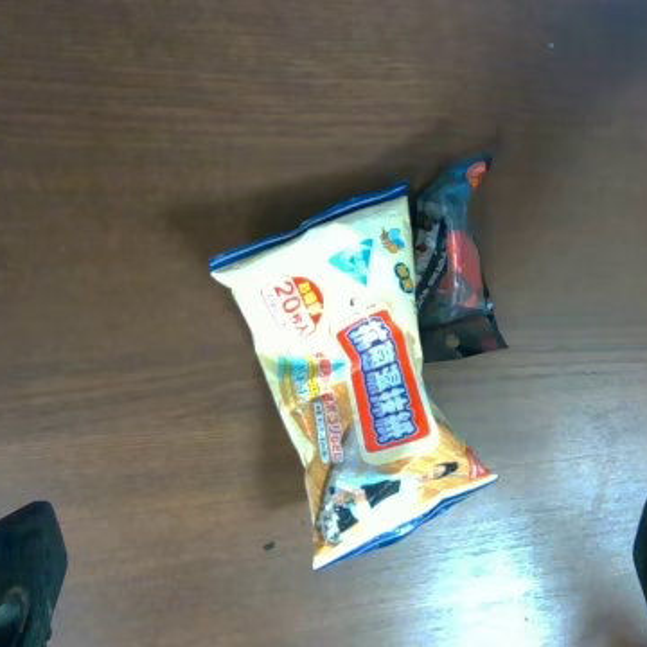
1. Give me the fingertip distance to the packet at <453, 304>. Use metres.
Approximately 0.299 m
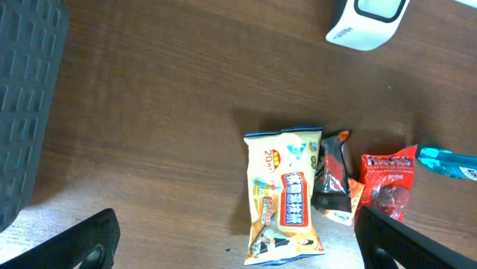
2. Give me the fingertip distance to the red snack packet. Use metres.
Approximately 0.393 m
